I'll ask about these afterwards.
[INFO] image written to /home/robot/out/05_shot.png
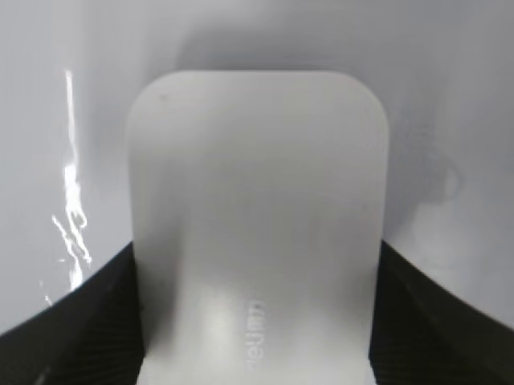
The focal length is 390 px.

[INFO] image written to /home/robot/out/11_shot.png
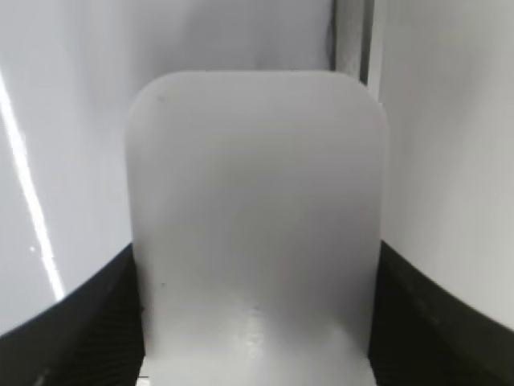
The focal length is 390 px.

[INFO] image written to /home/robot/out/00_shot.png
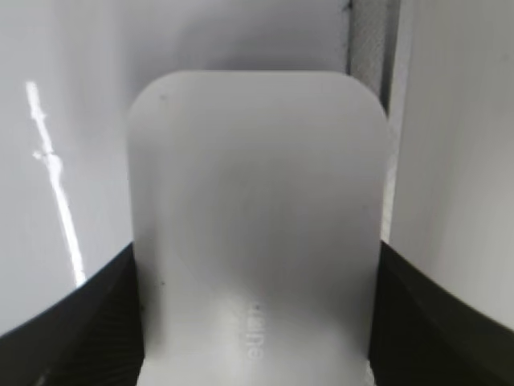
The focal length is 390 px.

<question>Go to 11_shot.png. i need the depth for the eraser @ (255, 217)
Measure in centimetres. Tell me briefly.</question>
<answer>Maybe 9.8cm.</answer>
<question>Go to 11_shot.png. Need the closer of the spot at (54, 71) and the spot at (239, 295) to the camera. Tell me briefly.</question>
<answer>The spot at (239, 295) is nearer.</answer>
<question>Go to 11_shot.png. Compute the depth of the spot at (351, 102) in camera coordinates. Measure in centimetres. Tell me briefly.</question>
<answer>The spot at (351, 102) sits about 9.3cm away.</answer>
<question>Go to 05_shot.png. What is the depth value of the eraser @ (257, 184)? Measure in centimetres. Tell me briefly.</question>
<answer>I'd estimate 9.6cm.</answer>
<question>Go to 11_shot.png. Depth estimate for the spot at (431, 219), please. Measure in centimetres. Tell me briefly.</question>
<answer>About 17.9cm.</answer>
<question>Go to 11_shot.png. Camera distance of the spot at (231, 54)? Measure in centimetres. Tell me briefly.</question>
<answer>Depth: 14.5cm.</answer>
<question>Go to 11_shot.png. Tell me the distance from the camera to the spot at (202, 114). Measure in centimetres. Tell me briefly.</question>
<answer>Depth: 9.3cm.</answer>
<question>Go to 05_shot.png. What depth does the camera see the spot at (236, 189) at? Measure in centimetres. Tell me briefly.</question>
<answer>That's 9.6cm.</answer>
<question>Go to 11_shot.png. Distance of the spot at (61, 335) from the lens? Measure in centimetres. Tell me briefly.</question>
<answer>Roughly 7.1cm from the viewpoint.</answer>
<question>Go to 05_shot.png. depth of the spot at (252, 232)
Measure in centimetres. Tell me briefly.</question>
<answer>The depth is 9.9cm.</answer>
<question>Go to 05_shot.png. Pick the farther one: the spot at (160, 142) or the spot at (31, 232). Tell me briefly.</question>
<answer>The spot at (31, 232) lies farther out.</answer>
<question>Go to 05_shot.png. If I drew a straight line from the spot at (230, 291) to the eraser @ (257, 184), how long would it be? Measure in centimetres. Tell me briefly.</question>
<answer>About 2.9cm.</answer>
